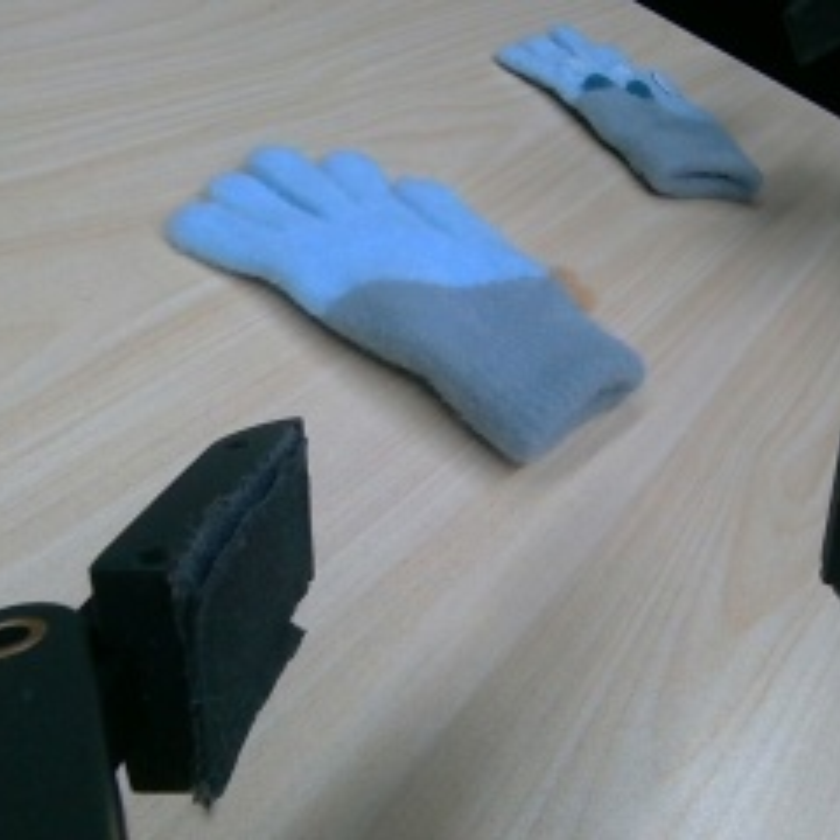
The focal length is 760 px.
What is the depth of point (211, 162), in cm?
23.7
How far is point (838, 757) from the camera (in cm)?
16.3
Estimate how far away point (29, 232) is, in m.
0.197
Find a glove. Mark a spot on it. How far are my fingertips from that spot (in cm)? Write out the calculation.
Where the fingertips would meet: pixel (569, 470), depth ~ 11.4 cm
Glove: pixel (372, 246), depth ~ 21.5 cm
Forward = object depth - fingertip depth = 21.5 - 11.4 = 10.1 cm
Right of the fingertips ~ -4.7 cm
Down from the fingertips ~ -5.7 cm
Total distance = sqrt(forward**2 + right**2 + down**2) = sqrt(10.1**2 + (-4.7)**2 + (-5.7)**2) = 12.5 cm
